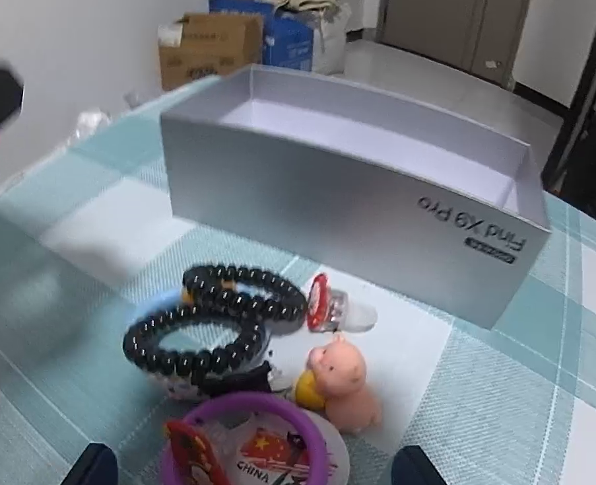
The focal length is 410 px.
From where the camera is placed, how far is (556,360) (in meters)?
0.173

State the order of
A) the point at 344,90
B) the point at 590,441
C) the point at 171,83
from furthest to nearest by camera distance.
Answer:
the point at 171,83, the point at 344,90, the point at 590,441

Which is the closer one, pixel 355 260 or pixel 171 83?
pixel 355 260

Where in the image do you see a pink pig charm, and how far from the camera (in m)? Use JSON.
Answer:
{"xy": [342, 386], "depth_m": 0.135}

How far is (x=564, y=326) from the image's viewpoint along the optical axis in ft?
0.627

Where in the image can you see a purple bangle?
(247, 468)

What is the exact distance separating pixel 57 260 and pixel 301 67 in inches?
52.29

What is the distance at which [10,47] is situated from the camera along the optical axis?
0.707 m

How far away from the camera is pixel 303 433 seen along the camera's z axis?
12.2 centimetres

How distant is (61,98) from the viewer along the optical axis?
901 mm

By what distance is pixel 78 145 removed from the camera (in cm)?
28.7

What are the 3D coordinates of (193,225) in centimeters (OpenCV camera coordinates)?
(-5.7, -1.0, 22.2)

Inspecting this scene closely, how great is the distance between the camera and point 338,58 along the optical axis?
156.4 cm

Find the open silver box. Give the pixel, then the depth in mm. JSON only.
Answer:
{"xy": [352, 191], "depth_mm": 175}

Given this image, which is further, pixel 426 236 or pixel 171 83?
pixel 171 83

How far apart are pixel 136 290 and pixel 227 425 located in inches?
3.32

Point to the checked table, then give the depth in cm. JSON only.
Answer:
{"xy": [544, 409], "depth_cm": 15.1}

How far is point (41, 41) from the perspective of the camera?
770mm

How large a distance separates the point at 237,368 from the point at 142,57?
1197 millimetres

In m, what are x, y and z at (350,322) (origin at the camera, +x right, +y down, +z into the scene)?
(0.023, 0.035, 0.178)

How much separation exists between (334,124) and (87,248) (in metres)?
0.169
